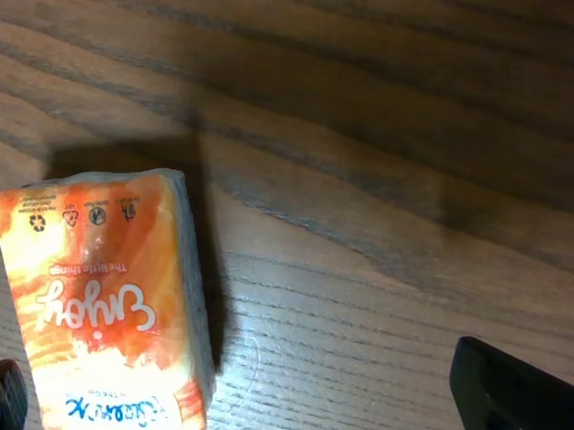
depth reading for the packet located at (94,228): 4.2 inches.
gripper centering move for the packet located at (94,228): 1.3 inches left, 1.1 inches up.
